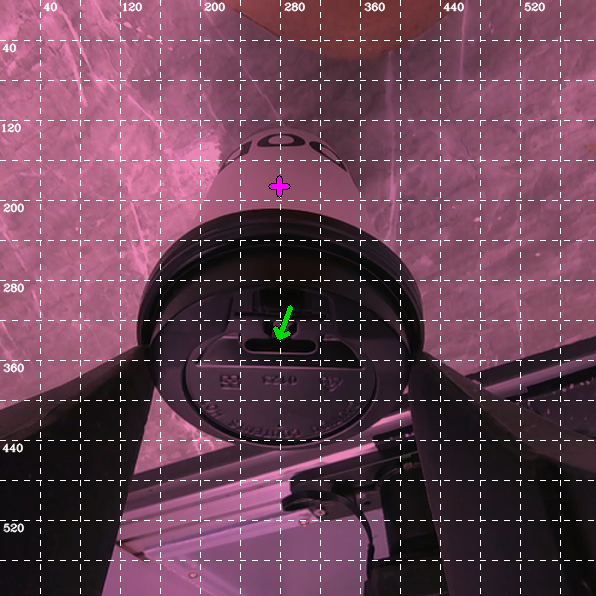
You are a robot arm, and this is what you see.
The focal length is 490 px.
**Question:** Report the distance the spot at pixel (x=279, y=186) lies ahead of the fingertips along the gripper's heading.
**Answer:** That'd be 1.7 in.

